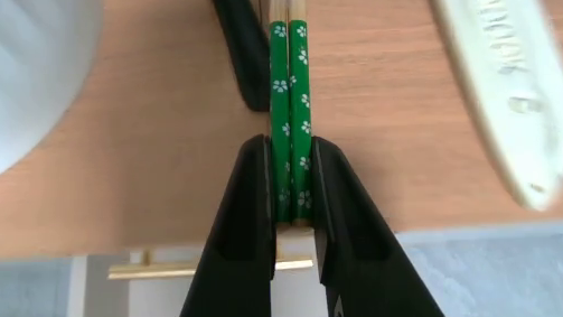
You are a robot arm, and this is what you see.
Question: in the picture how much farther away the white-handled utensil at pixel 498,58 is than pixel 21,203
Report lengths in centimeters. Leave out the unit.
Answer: 3.0

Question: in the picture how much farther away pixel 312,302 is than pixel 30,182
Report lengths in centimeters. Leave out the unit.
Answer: 33.0

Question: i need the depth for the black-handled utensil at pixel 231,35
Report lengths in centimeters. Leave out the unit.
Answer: 19.0

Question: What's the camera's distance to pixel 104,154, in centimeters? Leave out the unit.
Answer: 18.1

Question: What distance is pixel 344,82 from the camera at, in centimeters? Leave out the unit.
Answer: 20.0

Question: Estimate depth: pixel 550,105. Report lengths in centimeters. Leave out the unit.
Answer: 19.7

